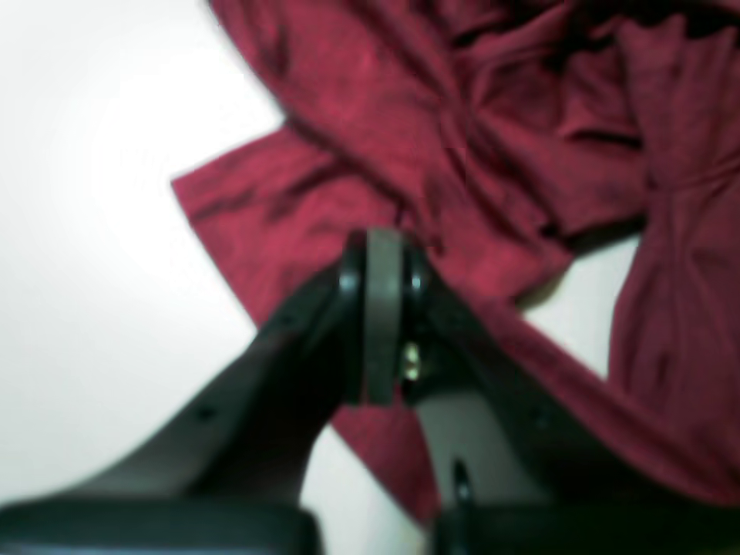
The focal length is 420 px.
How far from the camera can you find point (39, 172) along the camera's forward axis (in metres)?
0.192

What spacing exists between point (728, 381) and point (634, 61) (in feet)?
0.421

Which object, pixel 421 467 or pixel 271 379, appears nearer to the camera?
pixel 271 379

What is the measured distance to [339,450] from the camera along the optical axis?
0.552 feet

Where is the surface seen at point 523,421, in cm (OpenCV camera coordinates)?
(2.3, 2.2, 6.2)

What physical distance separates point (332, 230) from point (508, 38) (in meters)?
0.106

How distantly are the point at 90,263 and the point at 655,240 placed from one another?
238mm

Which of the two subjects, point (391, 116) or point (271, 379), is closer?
point (271, 379)

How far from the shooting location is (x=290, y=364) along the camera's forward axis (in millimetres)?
75

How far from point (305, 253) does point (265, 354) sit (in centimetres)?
10.9

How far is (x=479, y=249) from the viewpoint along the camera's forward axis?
17.2 centimetres

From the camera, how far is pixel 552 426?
0.061 m

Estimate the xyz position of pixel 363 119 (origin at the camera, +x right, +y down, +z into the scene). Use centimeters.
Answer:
(-0.3, -6.9, 18.5)

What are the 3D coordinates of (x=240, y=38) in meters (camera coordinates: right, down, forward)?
(-0.058, -0.107, 0.189)

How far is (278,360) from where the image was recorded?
0.244 ft

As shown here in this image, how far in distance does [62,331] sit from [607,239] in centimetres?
23.6

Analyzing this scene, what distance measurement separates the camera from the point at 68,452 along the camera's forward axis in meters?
0.175

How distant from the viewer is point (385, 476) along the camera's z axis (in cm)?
16.2

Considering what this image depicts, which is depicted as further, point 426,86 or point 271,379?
point 426,86

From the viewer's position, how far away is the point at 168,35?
0.647 ft

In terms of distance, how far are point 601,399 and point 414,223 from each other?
9.8cm
